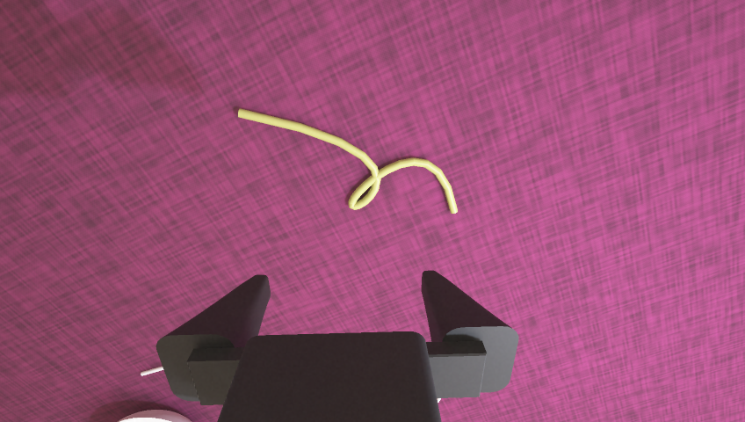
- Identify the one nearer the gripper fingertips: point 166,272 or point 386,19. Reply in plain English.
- My pick is point 386,19.
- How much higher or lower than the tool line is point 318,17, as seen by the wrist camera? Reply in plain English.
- Move 0.104 metres up.
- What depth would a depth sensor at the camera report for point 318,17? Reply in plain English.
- The camera is 0.269 metres from point 318,17.
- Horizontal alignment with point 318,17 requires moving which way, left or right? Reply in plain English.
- Left for point 318,17.
